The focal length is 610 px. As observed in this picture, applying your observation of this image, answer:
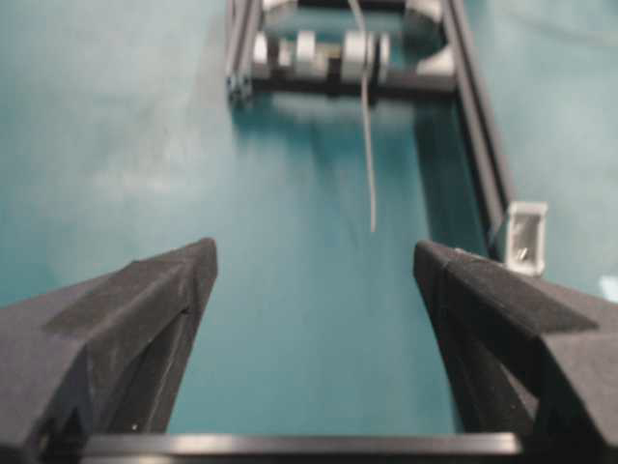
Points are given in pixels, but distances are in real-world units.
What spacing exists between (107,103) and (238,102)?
3.90 inches

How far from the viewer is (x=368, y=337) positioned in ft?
1.098

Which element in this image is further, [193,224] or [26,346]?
[193,224]

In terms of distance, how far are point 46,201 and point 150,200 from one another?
0.214 feet

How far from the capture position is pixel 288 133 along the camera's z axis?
450 millimetres

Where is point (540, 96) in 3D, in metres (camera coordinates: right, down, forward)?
(0.197, -0.107, 0.498)

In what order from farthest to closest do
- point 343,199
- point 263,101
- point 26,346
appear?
point 263,101
point 343,199
point 26,346

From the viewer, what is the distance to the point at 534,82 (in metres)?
0.510

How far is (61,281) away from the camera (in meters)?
0.350

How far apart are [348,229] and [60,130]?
220 millimetres

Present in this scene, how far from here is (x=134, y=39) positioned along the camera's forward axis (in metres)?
0.526

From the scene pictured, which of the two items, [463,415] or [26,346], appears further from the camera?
[463,415]

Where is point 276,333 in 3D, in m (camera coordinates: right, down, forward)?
(-0.012, 0.057, 0.334)

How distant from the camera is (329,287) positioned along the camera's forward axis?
0.356 metres

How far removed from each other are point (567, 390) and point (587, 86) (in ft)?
1.606

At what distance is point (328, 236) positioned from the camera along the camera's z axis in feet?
1.258

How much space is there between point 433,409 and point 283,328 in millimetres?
89

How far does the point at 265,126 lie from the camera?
45.4 centimetres

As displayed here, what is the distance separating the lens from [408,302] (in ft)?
1.155

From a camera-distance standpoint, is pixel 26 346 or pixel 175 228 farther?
pixel 175 228

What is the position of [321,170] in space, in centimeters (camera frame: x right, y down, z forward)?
(1.6, -3.9, 42.4)

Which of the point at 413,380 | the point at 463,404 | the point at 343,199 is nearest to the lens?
the point at 463,404

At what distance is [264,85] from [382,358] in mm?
225
